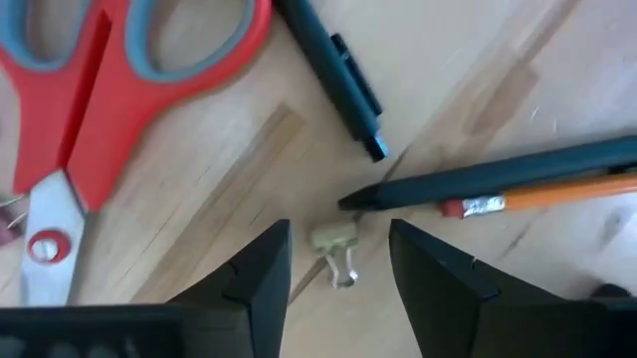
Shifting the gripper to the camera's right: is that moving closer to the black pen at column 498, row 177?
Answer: yes
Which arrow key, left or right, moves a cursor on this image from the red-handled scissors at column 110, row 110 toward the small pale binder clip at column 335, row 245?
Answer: right
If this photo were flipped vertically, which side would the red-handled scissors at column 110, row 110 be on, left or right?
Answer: left
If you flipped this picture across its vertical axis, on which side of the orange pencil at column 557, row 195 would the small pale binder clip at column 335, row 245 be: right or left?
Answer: right
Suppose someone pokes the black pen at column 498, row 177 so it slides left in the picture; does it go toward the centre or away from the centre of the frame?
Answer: toward the centre
